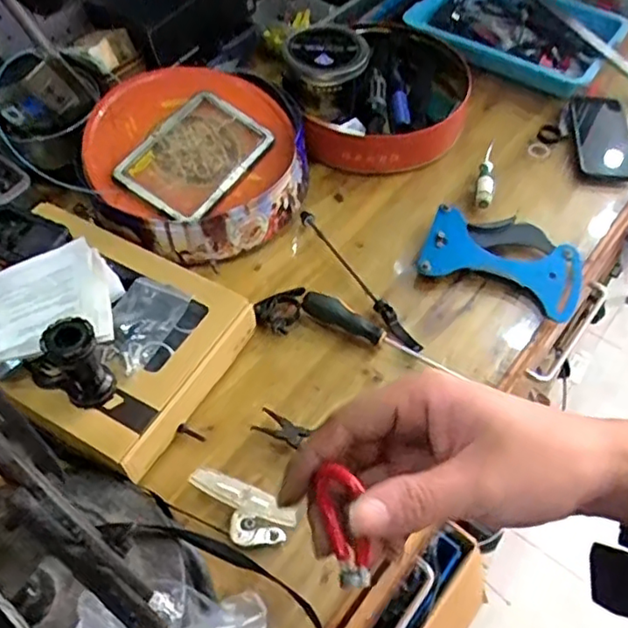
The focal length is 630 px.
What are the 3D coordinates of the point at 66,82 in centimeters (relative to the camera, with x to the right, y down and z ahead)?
(-32.2, -30.1, 82.2)

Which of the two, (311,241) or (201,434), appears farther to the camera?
(311,241)

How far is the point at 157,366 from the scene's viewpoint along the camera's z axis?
0.664 metres

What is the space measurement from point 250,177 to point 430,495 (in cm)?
65.5

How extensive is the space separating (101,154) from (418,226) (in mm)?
415

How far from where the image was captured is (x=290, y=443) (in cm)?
65.2

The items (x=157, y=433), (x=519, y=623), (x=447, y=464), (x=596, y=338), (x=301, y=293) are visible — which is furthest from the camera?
(x=596, y=338)

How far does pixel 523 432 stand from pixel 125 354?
48.3cm

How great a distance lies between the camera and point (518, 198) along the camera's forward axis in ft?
3.177

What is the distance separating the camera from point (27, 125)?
0.845 metres

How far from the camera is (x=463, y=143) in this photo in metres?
0.889

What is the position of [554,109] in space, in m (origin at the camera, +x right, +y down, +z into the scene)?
(0.358, -0.304, 0.942)

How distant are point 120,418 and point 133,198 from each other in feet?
0.934

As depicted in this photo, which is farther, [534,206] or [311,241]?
[534,206]

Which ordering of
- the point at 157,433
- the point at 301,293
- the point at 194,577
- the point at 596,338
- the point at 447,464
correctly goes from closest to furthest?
the point at 447,464 → the point at 194,577 → the point at 157,433 → the point at 301,293 → the point at 596,338

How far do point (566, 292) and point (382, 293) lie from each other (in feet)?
0.769

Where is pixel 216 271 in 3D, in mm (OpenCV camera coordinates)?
(-123, -54, 801)

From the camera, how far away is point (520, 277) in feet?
2.560

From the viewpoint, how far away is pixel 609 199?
0.940m

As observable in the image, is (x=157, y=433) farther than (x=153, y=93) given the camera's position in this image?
No

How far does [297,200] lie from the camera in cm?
83.1

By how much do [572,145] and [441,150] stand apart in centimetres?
21.4

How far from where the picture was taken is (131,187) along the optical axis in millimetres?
768
